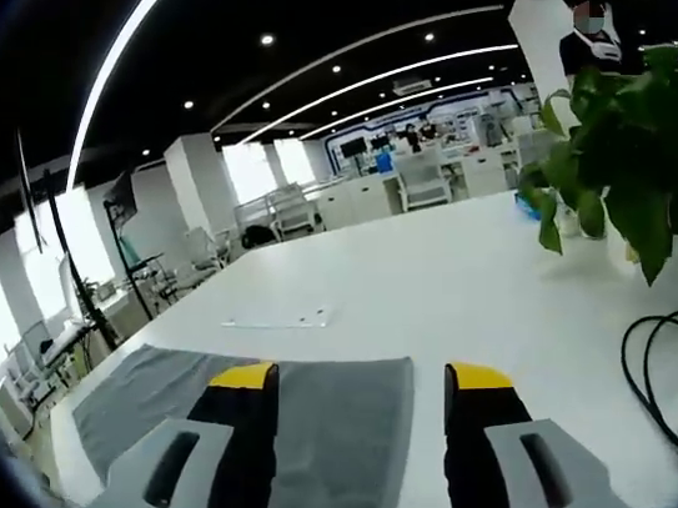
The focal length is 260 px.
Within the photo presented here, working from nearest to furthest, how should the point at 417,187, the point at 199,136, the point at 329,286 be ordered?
1. the point at 329,286
2. the point at 417,187
3. the point at 199,136

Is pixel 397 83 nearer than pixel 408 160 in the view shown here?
No

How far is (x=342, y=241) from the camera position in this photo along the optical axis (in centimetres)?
83.3

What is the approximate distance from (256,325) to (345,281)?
0.20 meters

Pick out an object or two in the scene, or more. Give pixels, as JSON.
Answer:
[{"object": "potted plant", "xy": [639, 157]}]

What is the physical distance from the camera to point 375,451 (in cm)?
18.2

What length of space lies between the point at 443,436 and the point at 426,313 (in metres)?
0.19

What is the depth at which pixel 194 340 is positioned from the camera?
0.51 m

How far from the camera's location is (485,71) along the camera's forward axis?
14.706 ft

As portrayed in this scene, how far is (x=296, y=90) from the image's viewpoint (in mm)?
4319

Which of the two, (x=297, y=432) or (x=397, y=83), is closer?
(x=297, y=432)

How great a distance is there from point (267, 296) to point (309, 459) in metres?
0.46

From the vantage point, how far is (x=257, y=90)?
3698 mm

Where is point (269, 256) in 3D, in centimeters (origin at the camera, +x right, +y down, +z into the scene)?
(-27.0, 1.0, 100.3)

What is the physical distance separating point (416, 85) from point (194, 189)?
4932mm

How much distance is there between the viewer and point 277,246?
3.642ft

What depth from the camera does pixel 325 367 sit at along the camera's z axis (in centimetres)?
31.7

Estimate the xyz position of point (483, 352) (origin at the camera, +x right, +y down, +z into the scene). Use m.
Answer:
(0.153, 0.107, 0.240)
